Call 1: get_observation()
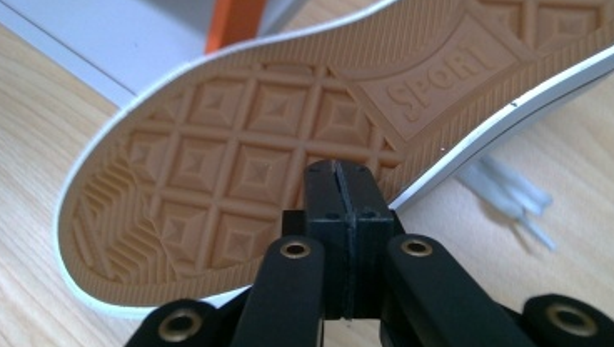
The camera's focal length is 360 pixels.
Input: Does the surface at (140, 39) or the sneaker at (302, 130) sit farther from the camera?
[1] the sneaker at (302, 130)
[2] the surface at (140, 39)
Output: 2
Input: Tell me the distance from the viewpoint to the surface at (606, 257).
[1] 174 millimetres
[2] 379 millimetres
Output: 1
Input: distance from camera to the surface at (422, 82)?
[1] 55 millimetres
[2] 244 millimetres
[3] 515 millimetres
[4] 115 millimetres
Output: 4
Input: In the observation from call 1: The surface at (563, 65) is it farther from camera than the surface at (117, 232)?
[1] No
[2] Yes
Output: 1
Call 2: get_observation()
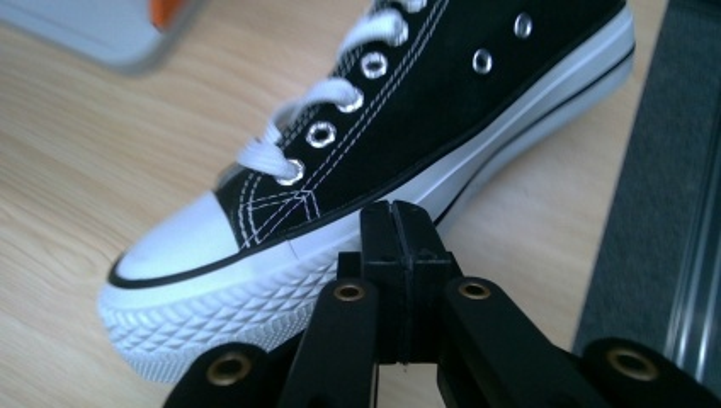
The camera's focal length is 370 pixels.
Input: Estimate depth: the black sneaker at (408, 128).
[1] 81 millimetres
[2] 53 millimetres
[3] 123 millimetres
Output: 3
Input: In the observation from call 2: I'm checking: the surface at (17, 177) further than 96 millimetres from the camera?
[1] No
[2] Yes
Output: 2
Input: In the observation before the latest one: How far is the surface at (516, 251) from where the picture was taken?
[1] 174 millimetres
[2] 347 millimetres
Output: 1
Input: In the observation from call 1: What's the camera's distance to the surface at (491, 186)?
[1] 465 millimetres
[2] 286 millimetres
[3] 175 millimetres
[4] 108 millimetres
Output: 3
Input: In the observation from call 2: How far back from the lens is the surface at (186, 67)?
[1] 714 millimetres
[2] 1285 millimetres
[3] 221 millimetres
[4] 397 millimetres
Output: 3
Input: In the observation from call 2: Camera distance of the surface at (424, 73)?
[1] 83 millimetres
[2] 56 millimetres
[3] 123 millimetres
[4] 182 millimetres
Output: 3
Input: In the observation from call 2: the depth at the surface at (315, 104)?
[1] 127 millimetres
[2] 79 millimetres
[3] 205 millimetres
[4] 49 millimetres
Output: 1
